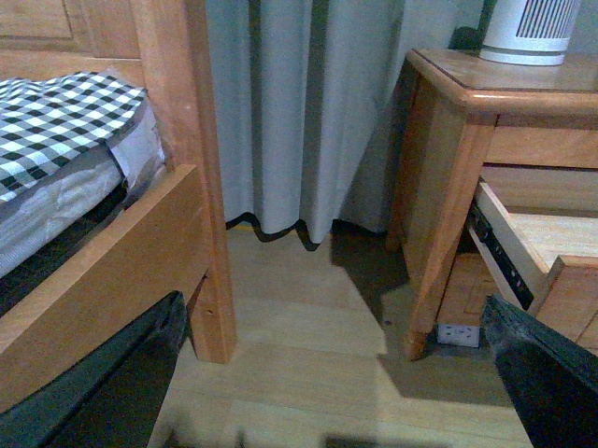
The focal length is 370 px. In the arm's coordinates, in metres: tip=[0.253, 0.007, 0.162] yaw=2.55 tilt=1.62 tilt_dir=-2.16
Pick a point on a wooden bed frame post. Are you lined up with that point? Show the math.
Wooden bed frame post: pixel (186, 140)
Spot straight below the gripper: below the image
Offset right in the image ≈ -0.144 m
Offset up in the image ≈ 0.369 m
Image right, in the arm's axes = (cos(yaw), sin(yaw)) = (cos(2.55), sin(2.55)) = (-0.830, 0.558)
Image up, in the arm's axes = (-sin(yaw), cos(yaw)) = (-0.558, -0.830)
Move = offset right · image right + offset up · image up = -0.144 · (-0.830, 0.558) + 0.369 · (-0.558, -0.830) = (-0.086, -0.387) m
Target = tip + move = (0.253, 0.007) + (-0.086, -0.387) = (0.167, -0.380) m
Distance to move = √((-0.086)² + (-0.387)²) = 0.396 m
Lined up (within 0.02 m)? 0.396 ≥ 0.02, so no
